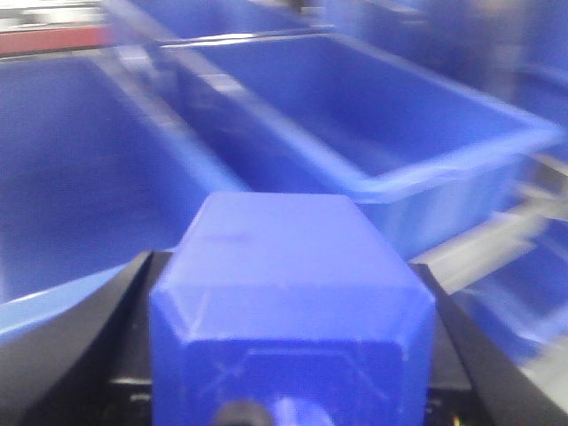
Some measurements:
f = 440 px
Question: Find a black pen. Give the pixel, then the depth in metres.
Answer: I'd need a view that shows the black pen, and this one doesn't.

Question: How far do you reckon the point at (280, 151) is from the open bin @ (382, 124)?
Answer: My estimate is 0.346 m.

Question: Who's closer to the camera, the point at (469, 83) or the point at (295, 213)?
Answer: It's the point at (295, 213).

